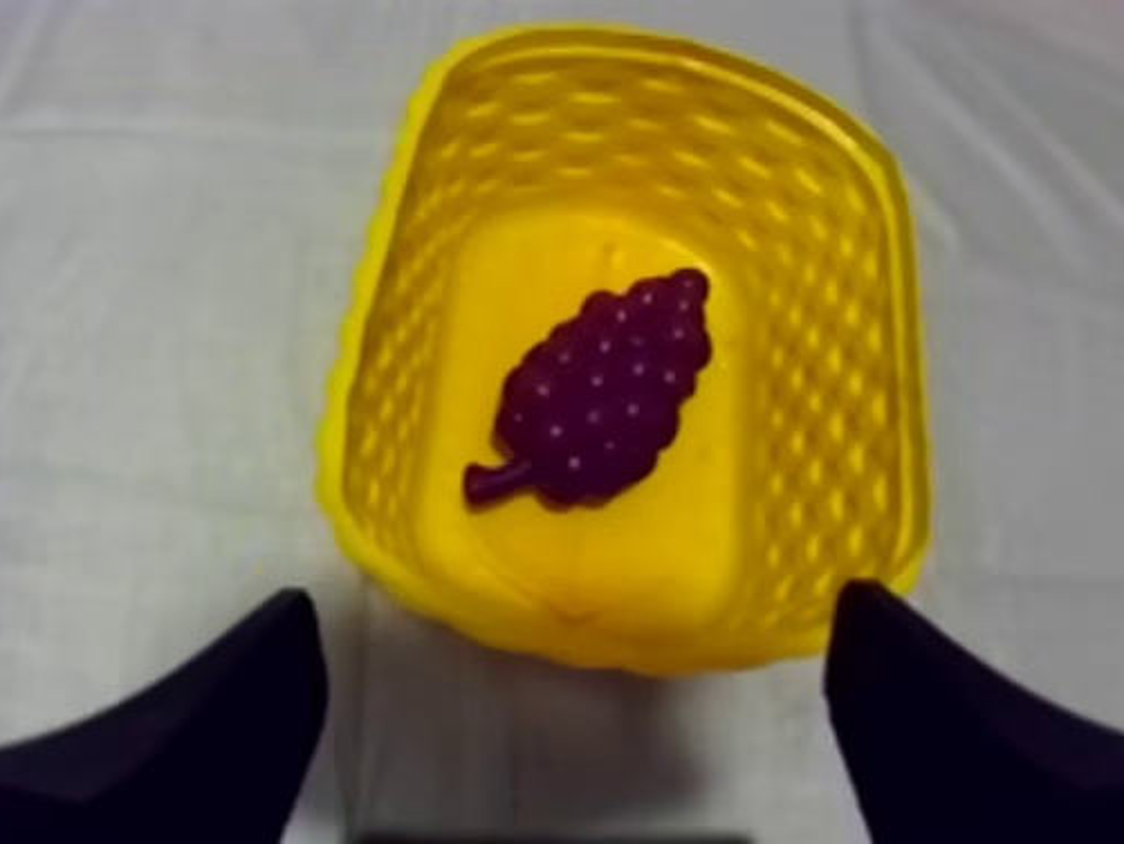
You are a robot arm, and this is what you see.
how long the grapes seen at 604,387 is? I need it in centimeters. 9.4 centimeters
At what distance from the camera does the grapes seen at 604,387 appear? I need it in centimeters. 31.3 centimeters
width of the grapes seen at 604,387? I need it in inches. 2.5 inches
